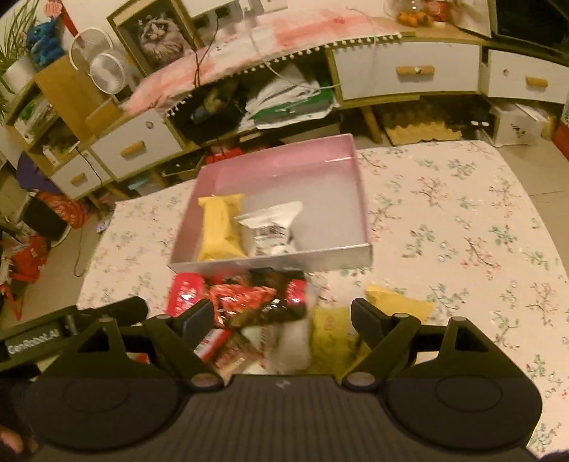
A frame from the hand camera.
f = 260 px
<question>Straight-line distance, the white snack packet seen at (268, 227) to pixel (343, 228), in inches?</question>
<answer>3.8 in</answer>
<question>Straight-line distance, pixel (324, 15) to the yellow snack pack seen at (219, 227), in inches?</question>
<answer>28.5 in</answer>
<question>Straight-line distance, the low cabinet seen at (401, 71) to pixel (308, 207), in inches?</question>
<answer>22.6 in</answer>
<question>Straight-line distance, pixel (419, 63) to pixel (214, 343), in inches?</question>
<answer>32.4 in</answer>
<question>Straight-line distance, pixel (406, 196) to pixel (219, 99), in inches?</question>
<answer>25.5 in</answer>
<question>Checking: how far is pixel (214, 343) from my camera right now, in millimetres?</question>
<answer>241 mm</answer>
